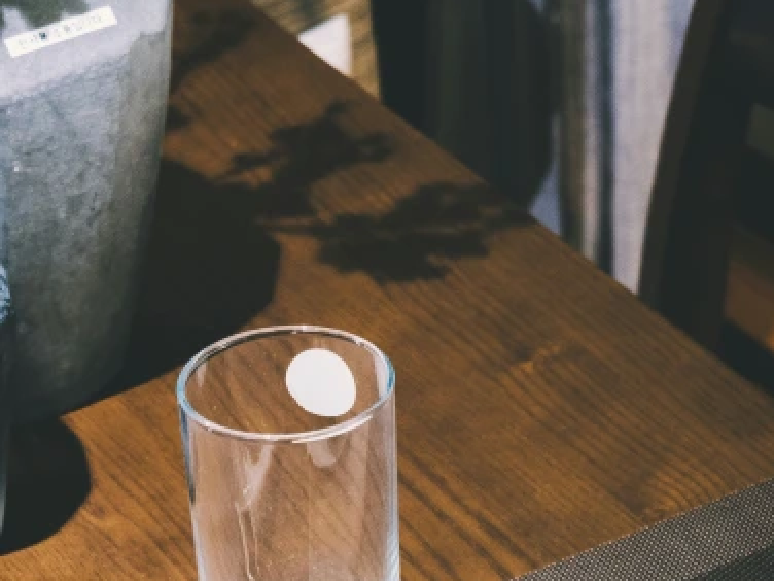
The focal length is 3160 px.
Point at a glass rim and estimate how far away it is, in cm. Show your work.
Location: (285, 433)
Endpoints: (176, 390), (394, 382)
Span in the image = √((394 - 176)² + (390 - 382)²) = 218 px
Physical span ≈ 7.0 cm
Depth = focal length × physical span / span in the image = 3160 × 7.0 / 218 = 101.5 cm
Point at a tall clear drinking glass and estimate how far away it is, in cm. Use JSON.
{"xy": [299, 559], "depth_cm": 103.0}
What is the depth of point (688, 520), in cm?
117.6
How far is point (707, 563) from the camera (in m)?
1.15
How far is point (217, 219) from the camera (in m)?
1.38
